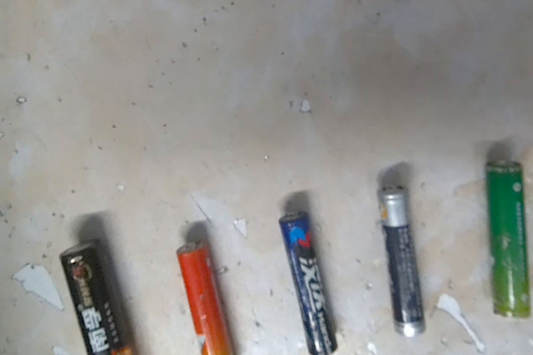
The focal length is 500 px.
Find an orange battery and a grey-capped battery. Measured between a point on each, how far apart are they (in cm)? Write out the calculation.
Orange battery: pixel (195, 265), depth ~ 16.2 cm
Grey-capped battery: pixel (408, 315), depth ~ 15.2 cm
Difference across the image ~ 6.6 cm
Depth difference = 16.2 - 15.2 = 1.0 cm
Total distance = sqrt(difference across the image**2 + depth difference**2) = sqrt(6.6**2 + 1.0**2) = 6.7 cm
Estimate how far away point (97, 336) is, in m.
0.164
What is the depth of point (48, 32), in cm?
17.5
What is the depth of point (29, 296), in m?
0.183
